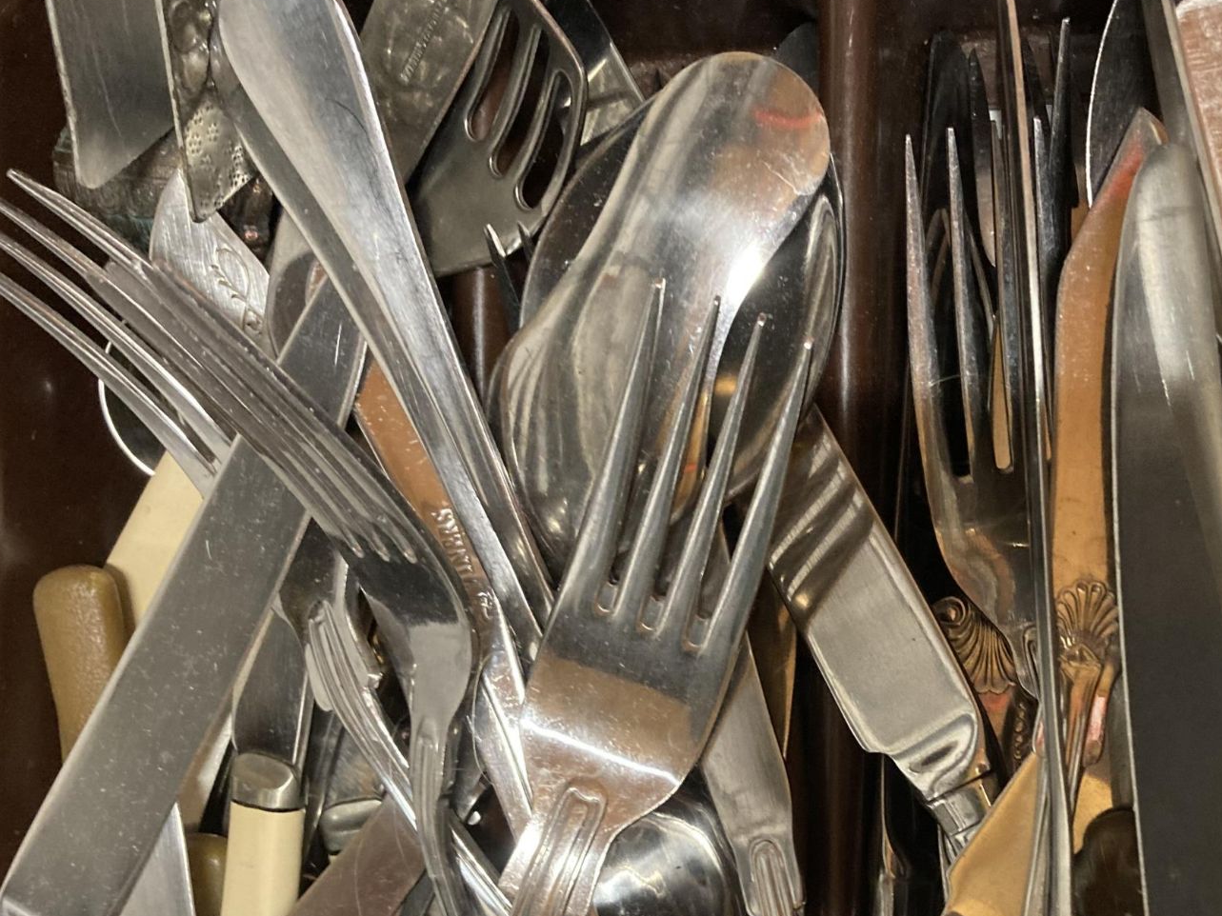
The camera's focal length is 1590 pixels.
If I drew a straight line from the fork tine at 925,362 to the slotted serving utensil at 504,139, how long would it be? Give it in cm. approx. 7.4 cm
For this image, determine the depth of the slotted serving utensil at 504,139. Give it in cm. approx. 24.1 cm
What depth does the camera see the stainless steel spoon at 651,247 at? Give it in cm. approx. 22.7 cm
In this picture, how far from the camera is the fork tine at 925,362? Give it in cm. approx. 22.6 cm
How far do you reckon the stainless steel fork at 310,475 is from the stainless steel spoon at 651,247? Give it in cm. approx. 5.7 cm
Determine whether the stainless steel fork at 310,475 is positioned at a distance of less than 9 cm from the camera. no
